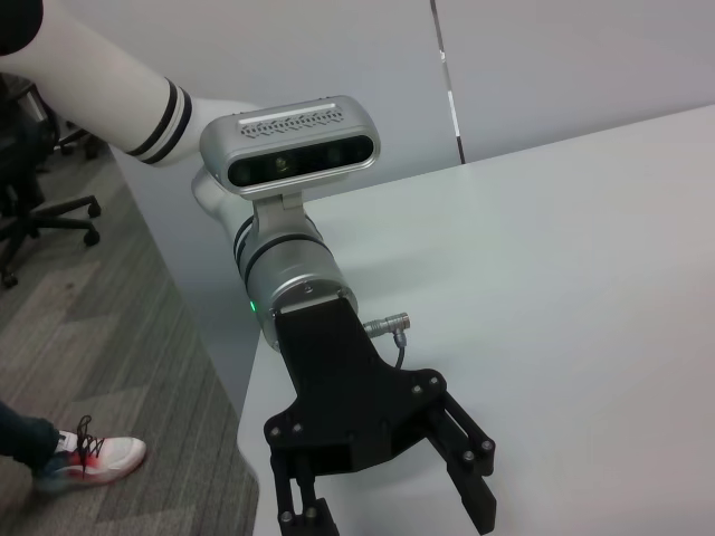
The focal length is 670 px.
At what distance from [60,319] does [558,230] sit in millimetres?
2210

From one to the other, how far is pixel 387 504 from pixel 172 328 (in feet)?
6.155

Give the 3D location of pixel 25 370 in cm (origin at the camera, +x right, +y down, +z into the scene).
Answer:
(-107.3, 31.8, 215.9)

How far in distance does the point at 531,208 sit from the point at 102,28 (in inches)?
18.93

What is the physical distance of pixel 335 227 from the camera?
70.9 centimetres

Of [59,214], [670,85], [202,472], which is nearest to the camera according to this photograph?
[670,85]

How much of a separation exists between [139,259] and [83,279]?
0.222 meters

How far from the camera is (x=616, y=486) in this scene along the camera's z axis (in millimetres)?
355

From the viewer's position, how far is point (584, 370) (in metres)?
0.434

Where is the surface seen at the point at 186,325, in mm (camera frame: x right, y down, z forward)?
(-565, 176, 2144)

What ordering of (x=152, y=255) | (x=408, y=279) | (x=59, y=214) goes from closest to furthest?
(x=408, y=279) < (x=152, y=255) < (x=59, y=214)

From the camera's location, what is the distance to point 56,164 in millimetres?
4275

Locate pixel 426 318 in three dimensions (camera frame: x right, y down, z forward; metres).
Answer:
(0.048, 0.038, 0.525)

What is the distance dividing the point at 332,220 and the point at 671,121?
374mm

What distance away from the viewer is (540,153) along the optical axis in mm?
735

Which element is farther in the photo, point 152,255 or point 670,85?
point 152,255

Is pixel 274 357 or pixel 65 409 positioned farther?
pixel 65 409

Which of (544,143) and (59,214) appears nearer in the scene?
(544,143)

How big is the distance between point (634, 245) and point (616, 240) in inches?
0.61

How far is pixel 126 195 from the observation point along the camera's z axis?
341.5 cm

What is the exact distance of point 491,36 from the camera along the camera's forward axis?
0.708m

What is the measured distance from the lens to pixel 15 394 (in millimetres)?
2045

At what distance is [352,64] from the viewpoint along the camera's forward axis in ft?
2.394
